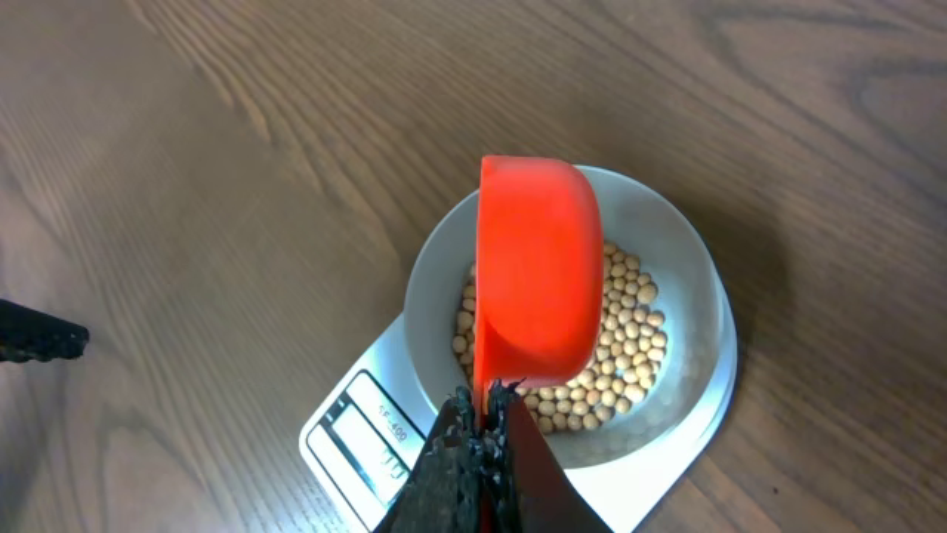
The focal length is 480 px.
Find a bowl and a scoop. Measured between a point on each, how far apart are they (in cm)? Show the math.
Bowl: at (645, 227), depth ~ 19.7 cm
Scoop: at (537, 215), depth ~ 10.4 cm
Gap in the image plane ~ 5.8 cm
Depth gap = 19.7 - 10.4 = 9.3 cm
Distance = sqrt(gap in the image plane**2 + depth gap**2) = sqrt(5.8**2 + 9.3**2) = 11.0 cm
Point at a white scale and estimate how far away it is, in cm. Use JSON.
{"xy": [366, 428], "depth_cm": 25.5}
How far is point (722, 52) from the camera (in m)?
0.290
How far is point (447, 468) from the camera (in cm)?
7.0
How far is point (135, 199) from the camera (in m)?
0.394
